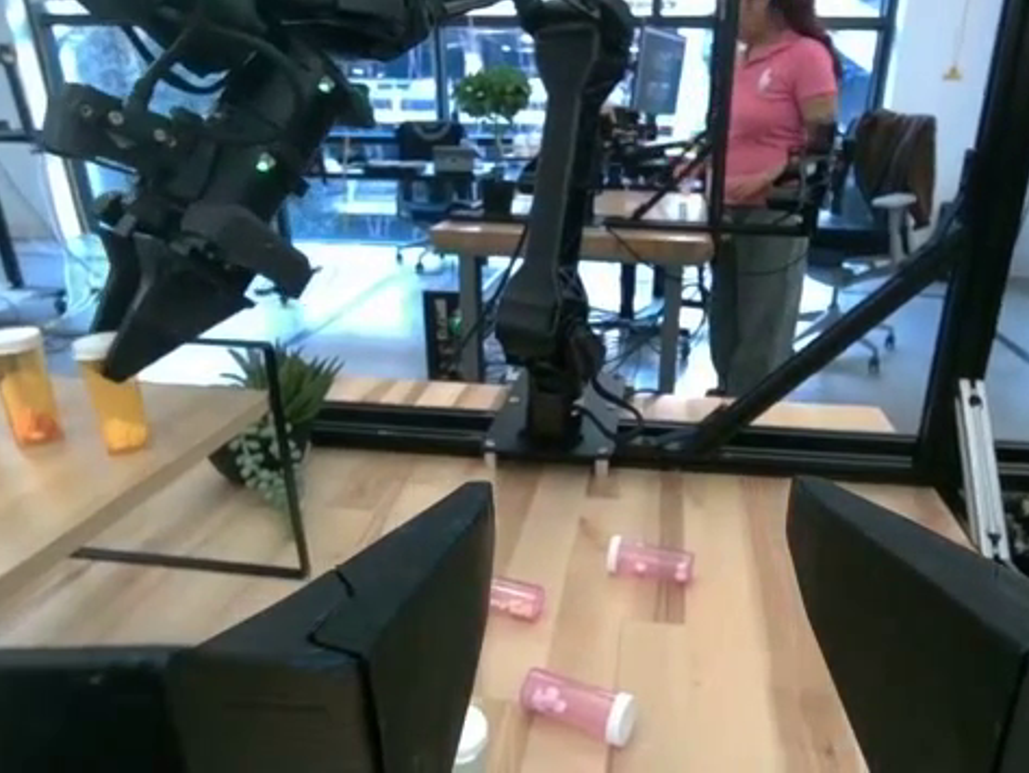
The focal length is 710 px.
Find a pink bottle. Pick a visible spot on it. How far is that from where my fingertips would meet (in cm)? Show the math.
Where the fingertips would meet: pixel (641, 511), depth ≈ 11.0 cm
Pink bottle: pixel (595, 708), depth ≈ 38.5 cm
Ahead = object depth − fingertip depth = 38.5 − 11.0 = 27.5 cm
Right of the fingertips ≈ 0.1 cm
Down from the fingertips ≈ 15.7 cm
Straight-line distance = √(ahead² + right² + down²) = √(27.5² + 0.1² + 15.7²) = 31.7 cm
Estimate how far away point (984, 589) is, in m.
0.07
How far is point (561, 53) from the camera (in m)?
0.59
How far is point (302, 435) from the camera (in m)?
0.64
